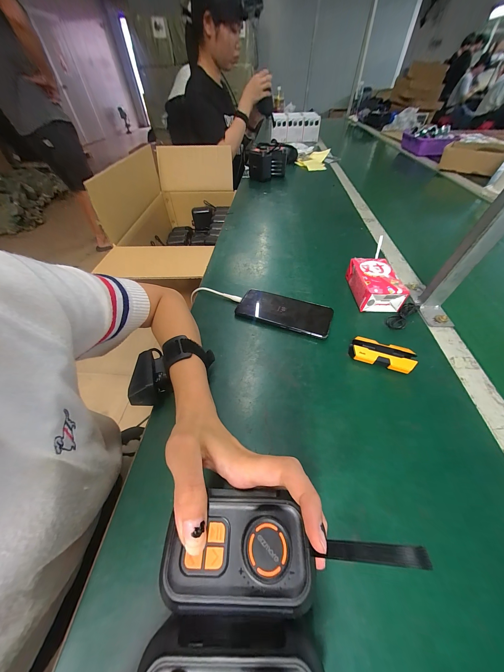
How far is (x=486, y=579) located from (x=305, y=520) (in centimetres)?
20.1

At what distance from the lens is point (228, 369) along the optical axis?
303mm

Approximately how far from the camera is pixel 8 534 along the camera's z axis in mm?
137

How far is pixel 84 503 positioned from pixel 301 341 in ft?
0.96

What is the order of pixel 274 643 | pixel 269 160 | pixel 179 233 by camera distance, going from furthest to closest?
pixel 179 233 → pixel 269 160 → pixel 274 643

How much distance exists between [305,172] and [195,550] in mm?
1239

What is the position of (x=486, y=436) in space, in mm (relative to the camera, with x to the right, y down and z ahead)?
(265, 113, 244)

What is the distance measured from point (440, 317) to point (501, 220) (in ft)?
0.47

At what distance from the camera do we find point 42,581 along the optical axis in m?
0.15

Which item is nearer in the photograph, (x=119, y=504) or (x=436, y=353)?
(x=119, y=504)

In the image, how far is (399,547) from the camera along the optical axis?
10.8cm

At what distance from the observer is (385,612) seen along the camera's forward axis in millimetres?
163

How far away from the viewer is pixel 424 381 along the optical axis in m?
0.29

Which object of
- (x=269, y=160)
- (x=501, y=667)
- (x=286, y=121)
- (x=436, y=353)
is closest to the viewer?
(x=501, y=667)

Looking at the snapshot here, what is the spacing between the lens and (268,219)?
62.3 centimetres

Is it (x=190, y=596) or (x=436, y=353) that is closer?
(x=190, y=596)

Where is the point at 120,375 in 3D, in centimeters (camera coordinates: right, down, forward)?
(-73.0, 21.7, 119.6)

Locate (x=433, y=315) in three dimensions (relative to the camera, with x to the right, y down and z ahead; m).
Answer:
(0.304, -0.035, 0.362)

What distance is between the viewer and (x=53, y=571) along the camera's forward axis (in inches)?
6.37

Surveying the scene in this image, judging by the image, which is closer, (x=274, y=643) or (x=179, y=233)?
(x=274, y=643)

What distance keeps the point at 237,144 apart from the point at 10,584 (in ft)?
4.48

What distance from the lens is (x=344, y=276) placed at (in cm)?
43.8

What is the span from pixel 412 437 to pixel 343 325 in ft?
0.58
